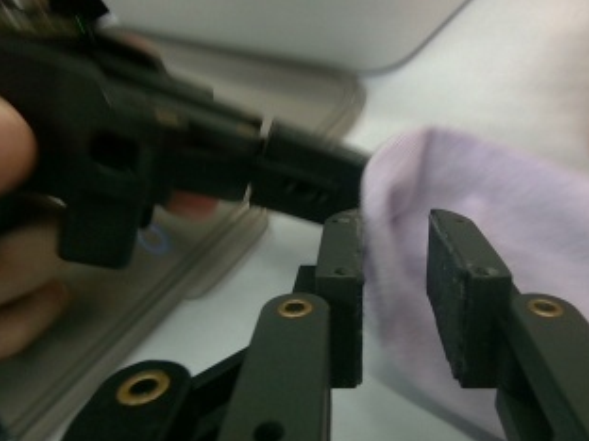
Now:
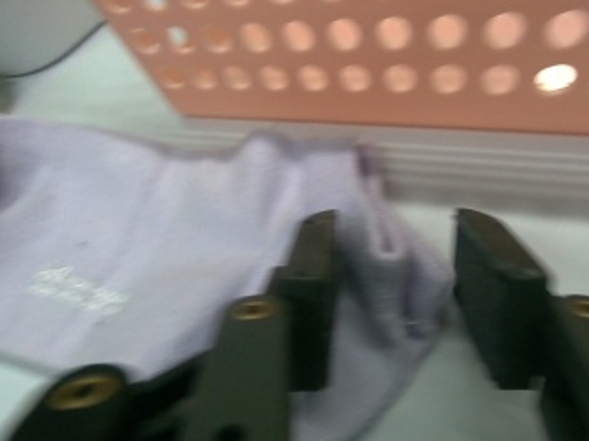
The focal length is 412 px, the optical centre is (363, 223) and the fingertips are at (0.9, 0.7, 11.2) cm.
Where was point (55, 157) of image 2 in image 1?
[489, 185]
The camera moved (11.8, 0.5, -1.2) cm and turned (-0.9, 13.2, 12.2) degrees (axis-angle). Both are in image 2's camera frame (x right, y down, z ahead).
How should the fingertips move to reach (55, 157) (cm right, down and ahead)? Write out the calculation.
In image 1: (489, 185)
Lens distortion: small
Without the rotation = (489, 185) rotated by (0.9, -13.2, -12.2) degrees = (380, 165)
Disparity in x = 380 - 55 = 325 px
Pixels from centre = 380 - 363 = 17 px
Depth = (focal length * move right - pixels from centre * move ahead) / disparity = (412 * 11.8 - 17 * (-1.2)) / 325 = (4861.6 - (-20.4)) / 325 = 4882 / 325 = 15.0 cm
Right of the camera = (x - centre x) * depth / focal length = (55 - 363) * 15.0 / 412 = -11.2 cm
Down from the camera = (y - centre y) * depth / focal length = (157 - 223) * 15.0 / 412 = -2.4 cm
Offset = (right, down, depth) - fingertips = (-11.2, -2.4, 15.0) - (0.9, 0.7, 11.2) = (-12.1, -3.1, 3.8) cm
Is that point where the fingertips would close? no
